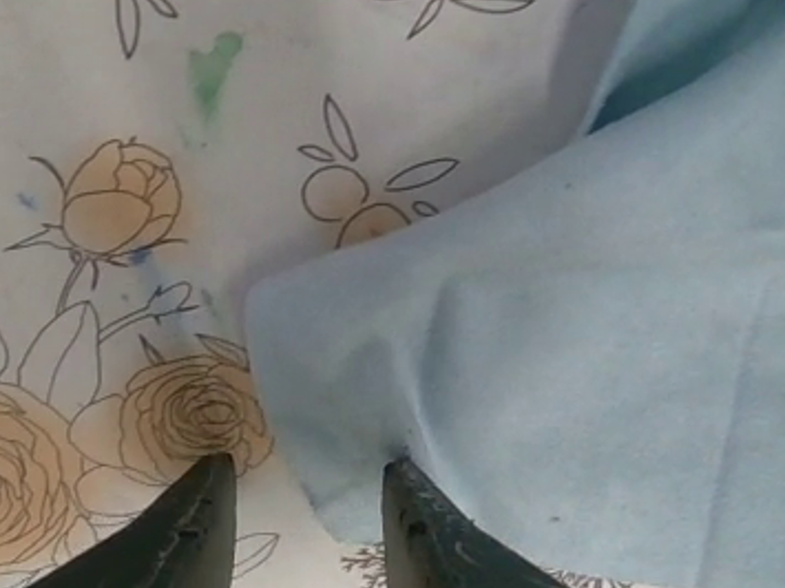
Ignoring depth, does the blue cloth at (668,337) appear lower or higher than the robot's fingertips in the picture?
Higher.
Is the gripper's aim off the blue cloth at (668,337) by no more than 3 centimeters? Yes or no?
No.
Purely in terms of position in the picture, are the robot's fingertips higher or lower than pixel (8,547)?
Higher.
